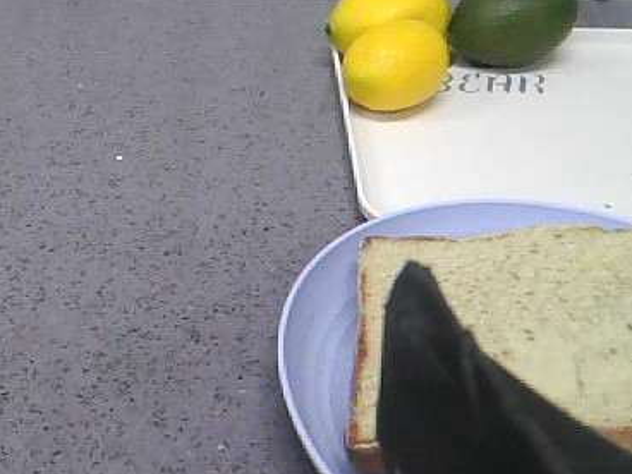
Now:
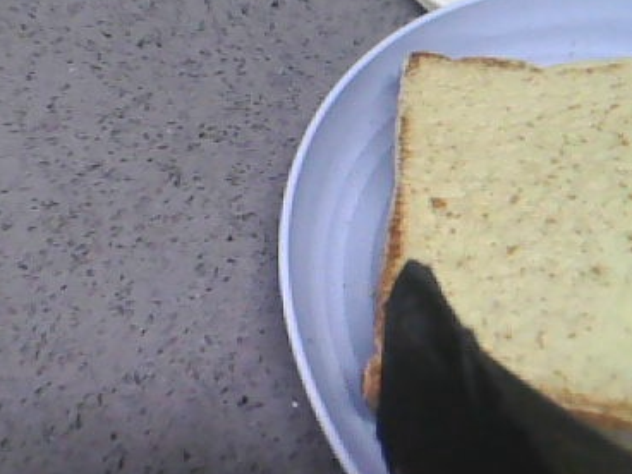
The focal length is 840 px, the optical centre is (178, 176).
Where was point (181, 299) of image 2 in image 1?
[203, 416]
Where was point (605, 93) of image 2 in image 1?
[501, 251]
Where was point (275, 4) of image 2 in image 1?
[266, 228]
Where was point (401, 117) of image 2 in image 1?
[361, 275]
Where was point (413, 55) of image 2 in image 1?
[366, 238]
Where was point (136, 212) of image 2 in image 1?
[166, 359]
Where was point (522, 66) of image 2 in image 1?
[443, 239]
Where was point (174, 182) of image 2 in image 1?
[195, 341]
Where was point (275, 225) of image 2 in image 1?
[275, 362]
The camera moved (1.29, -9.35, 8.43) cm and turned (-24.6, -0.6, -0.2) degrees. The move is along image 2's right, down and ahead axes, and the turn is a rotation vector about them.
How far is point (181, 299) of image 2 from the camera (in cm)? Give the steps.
Same point in image 1: (203, 416)
Lens distortion: small
Without the rotation = (203, 416) rotated by (24.6, 0.6, 0.2) degrees = (211, 48)
Shift in y = 48 - 299 = -251 px
Pixels from centre = 48 - 176 = -128 px
Depth = (focal length · move down - pixels from centre · move ahead) / shift = (840 · (-9.35) - (-128) · 8.43) / (-251) = (-7854 - (-1079.04)) / (-251) = -6774.96 / (-251) = 27.0 cm
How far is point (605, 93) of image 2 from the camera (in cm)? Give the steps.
Same point in image 1: (501, 251)
Lens distortion: small
Without the rotation = (501, 251) rotated by (24.6, 0.6, 0.2) degrees = (530, -121)
Shift in y = -121 - 93 = -214 px
Pixels from centre = -121 - 176 = -297 px
Depth = (focal length · move down - pixels from centre · move ahead) / shift = (840 · (-9.35) - (-297) · 8.43) / (-214) = (-7854 - (-2503.71)) / (-214) = -5350.29 / (-214) = 25.0 cm
